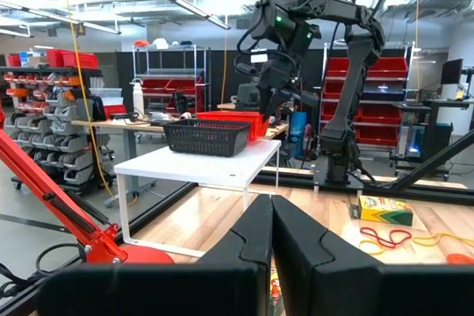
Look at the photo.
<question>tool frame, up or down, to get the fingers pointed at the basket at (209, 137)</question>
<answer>Move the gripper down.</answer>
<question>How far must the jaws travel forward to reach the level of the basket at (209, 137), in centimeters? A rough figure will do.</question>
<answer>About 40 centimeters along the axis.</answer>
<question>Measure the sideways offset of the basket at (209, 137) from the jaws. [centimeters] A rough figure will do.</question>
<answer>I'd say 8 centimeters to the left.</answer>
